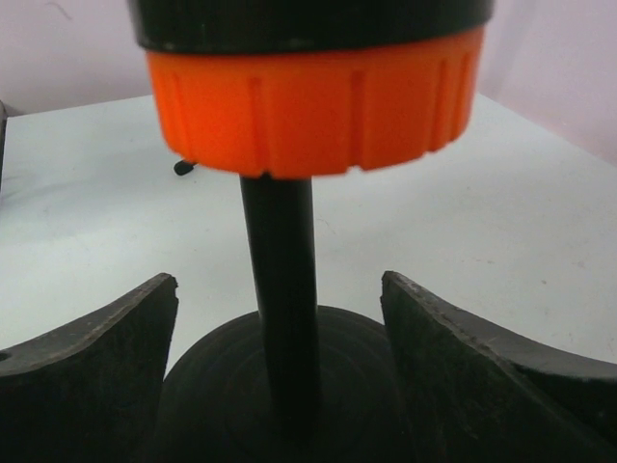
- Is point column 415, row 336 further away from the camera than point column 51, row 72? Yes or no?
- No
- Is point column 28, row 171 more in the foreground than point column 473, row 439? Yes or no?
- No
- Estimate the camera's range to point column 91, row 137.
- Point column 91, row 137 sits about 52.9cm away.
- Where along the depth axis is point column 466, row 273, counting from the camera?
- Close to 39.0cm.
